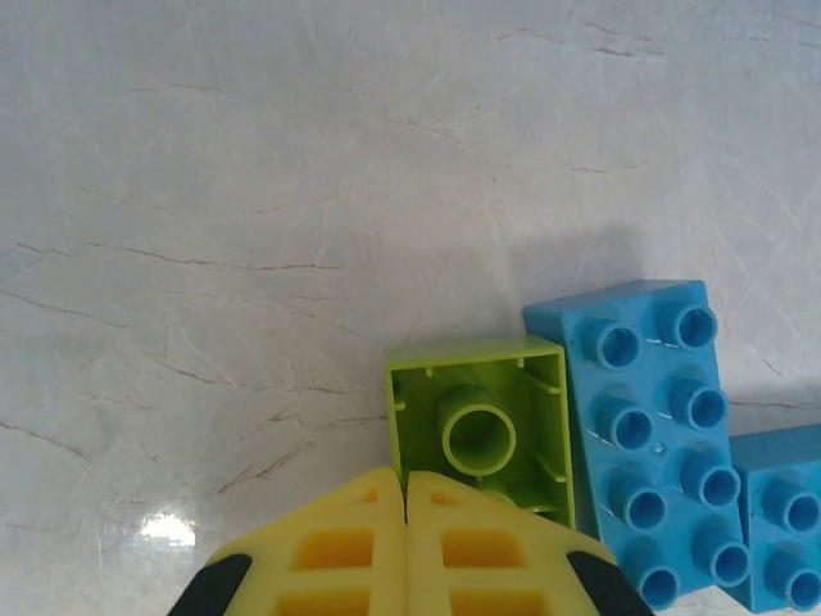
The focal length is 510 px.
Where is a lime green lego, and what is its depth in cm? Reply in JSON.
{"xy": [477, 407], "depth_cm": 9.4}
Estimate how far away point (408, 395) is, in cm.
10.5
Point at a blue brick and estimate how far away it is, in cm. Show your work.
Location: (648, 417)
Edge pixels: (575, 463), (727, 417)
Apparent span = √((727 - 575)² + (463 - 417)²) = 159 px
Physical span ≈ 3.1 cm
Depth = focal length × physical span / apparent span = 510 × 3.1 / 159 = 9.9 cm
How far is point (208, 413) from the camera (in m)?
0.103
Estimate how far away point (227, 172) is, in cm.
10.1
